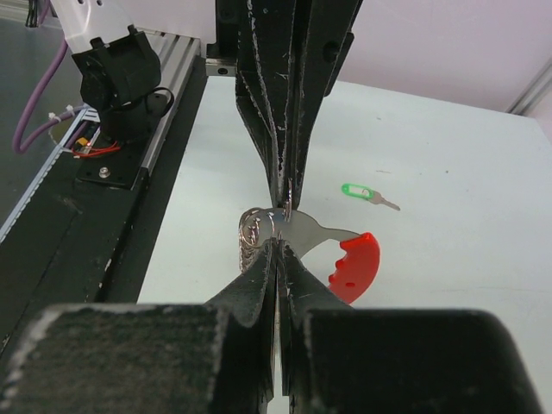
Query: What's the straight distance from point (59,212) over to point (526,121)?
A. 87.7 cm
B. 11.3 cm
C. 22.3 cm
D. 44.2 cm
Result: A
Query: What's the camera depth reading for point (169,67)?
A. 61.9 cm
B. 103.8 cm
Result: A
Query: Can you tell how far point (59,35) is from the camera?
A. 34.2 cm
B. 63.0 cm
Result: B
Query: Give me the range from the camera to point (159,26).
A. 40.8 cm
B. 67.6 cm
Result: B
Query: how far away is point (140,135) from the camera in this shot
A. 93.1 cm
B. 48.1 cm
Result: B
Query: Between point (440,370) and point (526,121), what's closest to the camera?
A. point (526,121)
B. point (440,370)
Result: B
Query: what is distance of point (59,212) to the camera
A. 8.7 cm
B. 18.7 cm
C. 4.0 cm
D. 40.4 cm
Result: D
